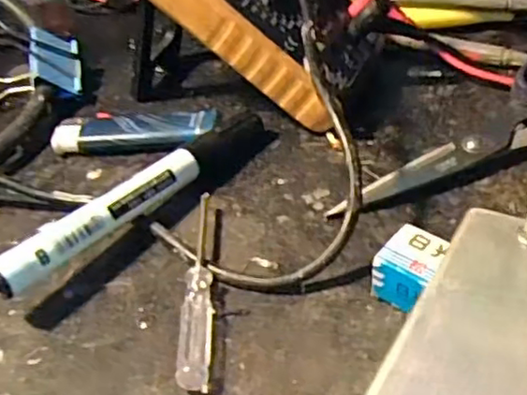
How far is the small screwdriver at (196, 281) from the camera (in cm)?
24.3
